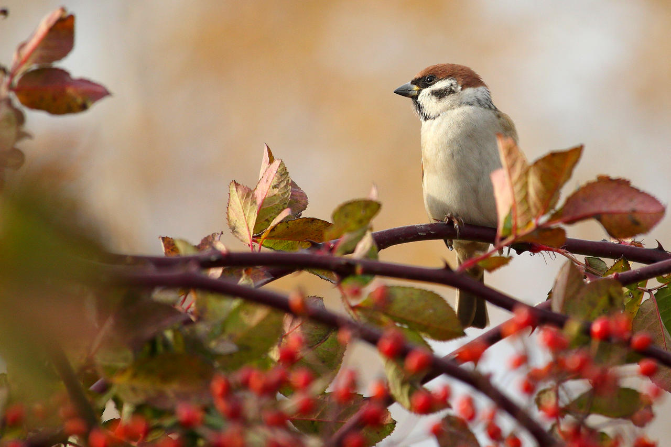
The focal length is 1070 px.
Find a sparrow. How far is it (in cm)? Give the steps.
Location: (458, 160)
Opposite edges: (448, 64), (476, 325)
Size in pixels = √((476 - 448)² + (325 - 64)²) = 262 px
Real size ≈ 12.0 cm
Depth = focal length × real size / size in pixels = 1070 × 12.0 / 262 = 49.0 cm
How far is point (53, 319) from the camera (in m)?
0.22
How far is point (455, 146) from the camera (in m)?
0.48
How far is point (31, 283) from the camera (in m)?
0.22
